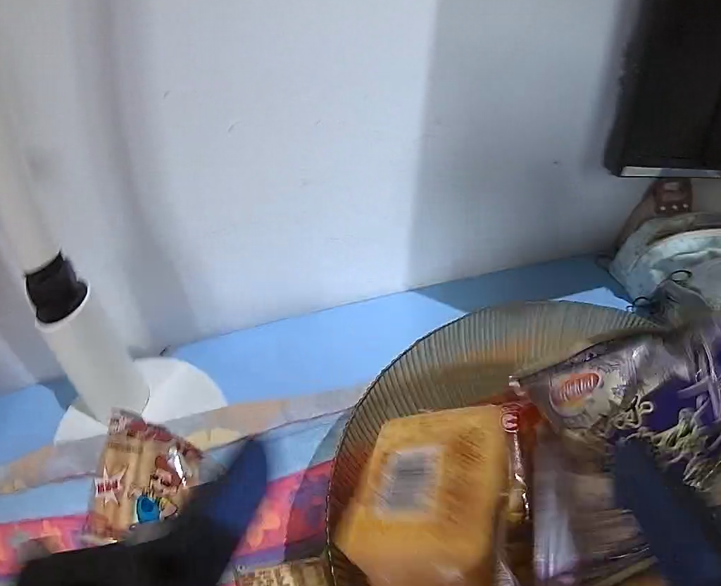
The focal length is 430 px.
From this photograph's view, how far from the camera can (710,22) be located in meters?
0.166

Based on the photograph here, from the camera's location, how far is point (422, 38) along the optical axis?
0.250m

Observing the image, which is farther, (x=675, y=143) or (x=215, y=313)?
(x=215, y=313)

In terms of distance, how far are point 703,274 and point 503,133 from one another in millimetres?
225

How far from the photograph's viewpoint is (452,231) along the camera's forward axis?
0.363 meters

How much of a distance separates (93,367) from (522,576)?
264mm

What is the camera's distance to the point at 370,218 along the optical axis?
1.096 ft

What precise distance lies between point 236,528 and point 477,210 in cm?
32.3

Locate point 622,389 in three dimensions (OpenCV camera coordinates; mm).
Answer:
(109, 40, 155)

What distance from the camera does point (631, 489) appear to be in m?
0.083

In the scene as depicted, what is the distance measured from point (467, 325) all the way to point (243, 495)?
0.601 ft

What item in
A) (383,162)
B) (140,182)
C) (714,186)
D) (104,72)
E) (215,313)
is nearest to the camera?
(104,72)

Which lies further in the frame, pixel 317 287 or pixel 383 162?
pixel 317 287

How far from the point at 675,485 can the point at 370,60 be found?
27.5cm

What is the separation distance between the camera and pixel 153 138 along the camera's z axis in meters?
0.244

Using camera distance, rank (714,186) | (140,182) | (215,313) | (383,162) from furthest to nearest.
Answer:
(714,186) → (215,313) → (383,162) → (140,182)

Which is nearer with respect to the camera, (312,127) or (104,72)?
(104,72)

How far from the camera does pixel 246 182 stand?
285 mm

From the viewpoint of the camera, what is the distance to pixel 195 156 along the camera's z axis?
0.262m

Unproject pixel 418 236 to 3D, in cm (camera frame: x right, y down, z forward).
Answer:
(4.8, -4.7, 35.8)

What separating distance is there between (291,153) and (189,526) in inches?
9.87

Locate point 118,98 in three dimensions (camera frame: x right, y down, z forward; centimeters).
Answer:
(-15.4, -11.9, 21.9)

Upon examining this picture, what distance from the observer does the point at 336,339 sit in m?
0.350
